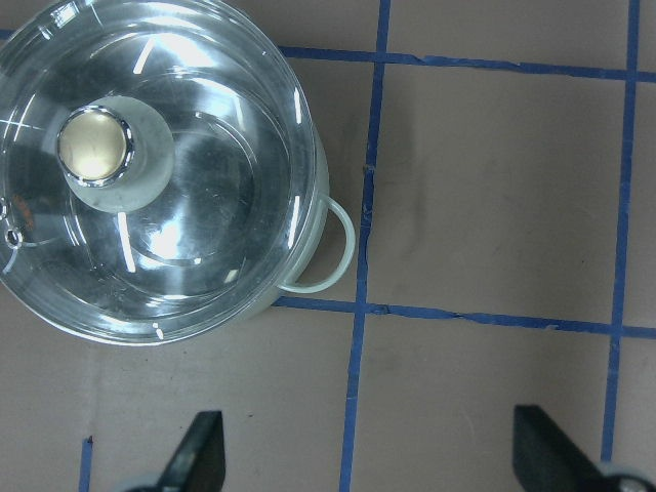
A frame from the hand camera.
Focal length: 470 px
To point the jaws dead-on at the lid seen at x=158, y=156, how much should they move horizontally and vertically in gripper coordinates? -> 11.4 centimeters left, 10.0 centimeters up.
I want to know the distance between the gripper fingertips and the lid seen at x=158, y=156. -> 20.1 centimeters.
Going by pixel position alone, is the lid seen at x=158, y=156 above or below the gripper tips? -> Above.
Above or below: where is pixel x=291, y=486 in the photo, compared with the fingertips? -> Below.
